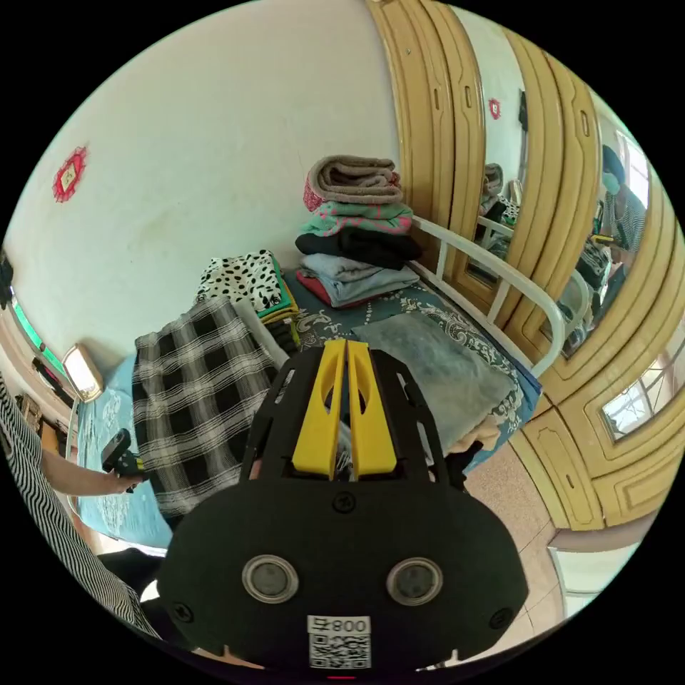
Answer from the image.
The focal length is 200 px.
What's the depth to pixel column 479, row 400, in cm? It's roughly 31.2 cm from the lens.
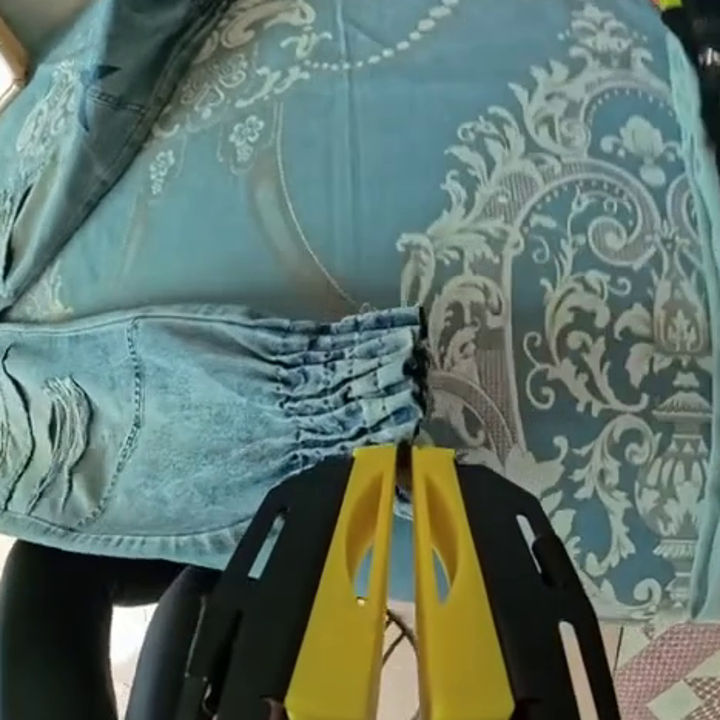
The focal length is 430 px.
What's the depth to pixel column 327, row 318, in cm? It's roughly 29.9 cm from the lens.
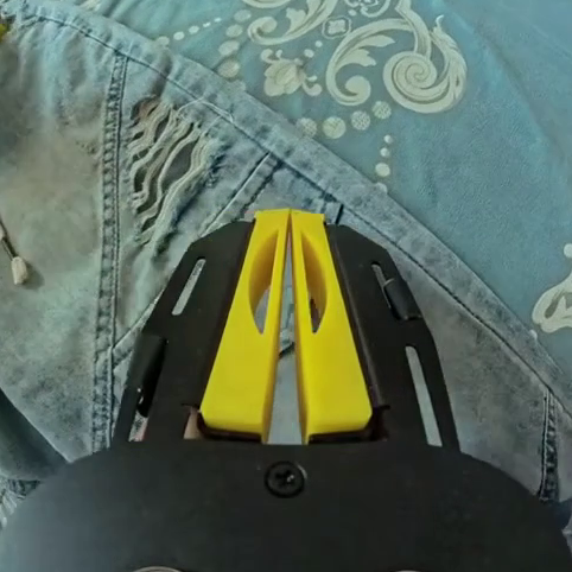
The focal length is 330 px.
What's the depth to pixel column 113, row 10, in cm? It's roughly 21.7 cm from the lens.
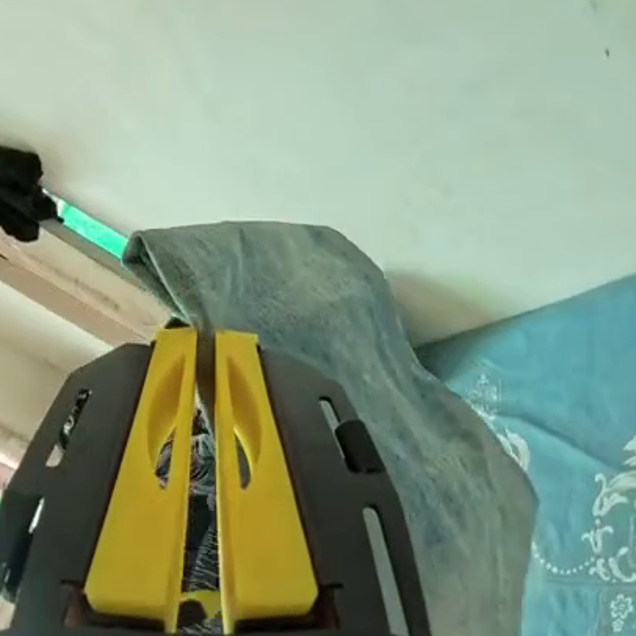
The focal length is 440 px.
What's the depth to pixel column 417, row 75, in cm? It's roughly 60.1 cm from the lens.
